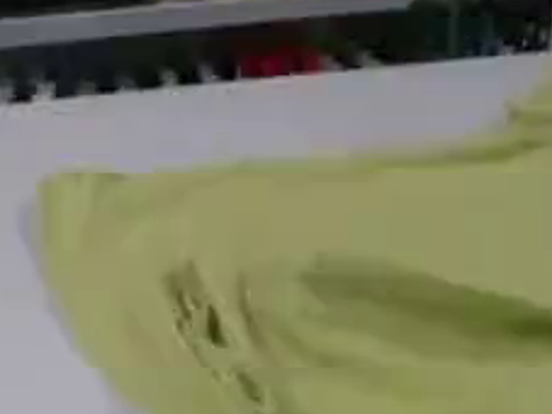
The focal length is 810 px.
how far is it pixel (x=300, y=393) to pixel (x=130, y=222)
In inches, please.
6.1 in
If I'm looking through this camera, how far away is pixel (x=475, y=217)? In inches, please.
15.5 in
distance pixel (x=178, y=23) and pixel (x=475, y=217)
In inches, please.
38.8 in
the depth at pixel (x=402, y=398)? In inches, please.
10.4 in
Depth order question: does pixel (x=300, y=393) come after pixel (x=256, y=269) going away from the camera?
No
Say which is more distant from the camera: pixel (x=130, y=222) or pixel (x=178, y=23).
Pixel (x=178, y=23)
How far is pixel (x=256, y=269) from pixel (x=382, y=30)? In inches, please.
49.3 in
